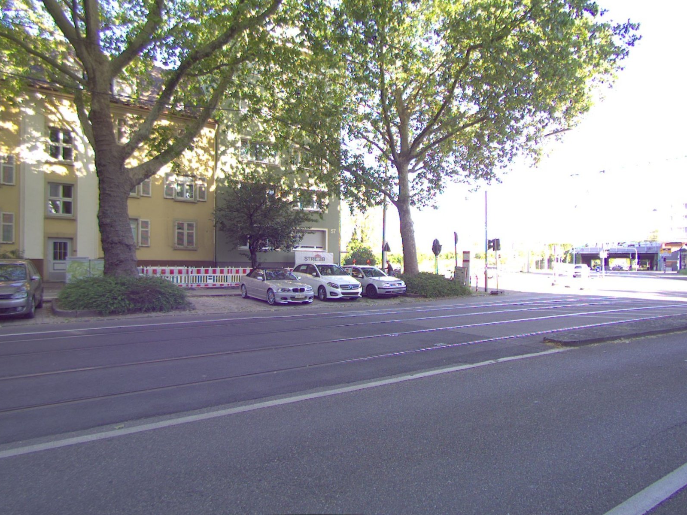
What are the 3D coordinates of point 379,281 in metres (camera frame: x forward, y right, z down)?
(18.92, 1.59, 1.03)

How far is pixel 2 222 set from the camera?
20916 millimetres

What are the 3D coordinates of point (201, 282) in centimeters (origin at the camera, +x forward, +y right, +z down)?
(2079, -714, 120)

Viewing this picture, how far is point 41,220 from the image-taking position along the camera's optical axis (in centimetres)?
2183

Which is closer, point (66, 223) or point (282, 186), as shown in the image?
point (66, 223)

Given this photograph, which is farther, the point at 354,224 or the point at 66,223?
the point at 354,224

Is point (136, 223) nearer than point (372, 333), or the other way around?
point (372, 333)

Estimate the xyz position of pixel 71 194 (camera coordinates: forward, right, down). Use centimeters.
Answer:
(2267, -1510, -338)

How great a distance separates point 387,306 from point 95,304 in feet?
29.1

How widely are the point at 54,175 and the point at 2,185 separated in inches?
93.6

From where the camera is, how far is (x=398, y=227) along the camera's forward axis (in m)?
23.0

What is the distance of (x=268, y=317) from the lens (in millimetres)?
10473

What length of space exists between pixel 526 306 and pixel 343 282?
693 cm

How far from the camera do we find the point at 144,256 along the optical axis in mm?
25053

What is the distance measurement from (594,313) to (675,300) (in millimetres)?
7733

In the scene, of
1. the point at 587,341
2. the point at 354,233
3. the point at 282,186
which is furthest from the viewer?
the point at 354,233

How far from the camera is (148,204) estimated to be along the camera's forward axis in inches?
994

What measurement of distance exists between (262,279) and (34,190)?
1497 cm

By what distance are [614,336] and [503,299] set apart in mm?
8212

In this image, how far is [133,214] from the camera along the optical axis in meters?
24.7

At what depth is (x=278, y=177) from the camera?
98.2 ft

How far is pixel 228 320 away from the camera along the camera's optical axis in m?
9.79

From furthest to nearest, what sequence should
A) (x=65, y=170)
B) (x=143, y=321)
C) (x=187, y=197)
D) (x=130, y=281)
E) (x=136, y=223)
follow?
(x=187, y=197) → (x=136, y=223) → (x=65, y=170) → (x=130, y=281) → (x=143, y=321)
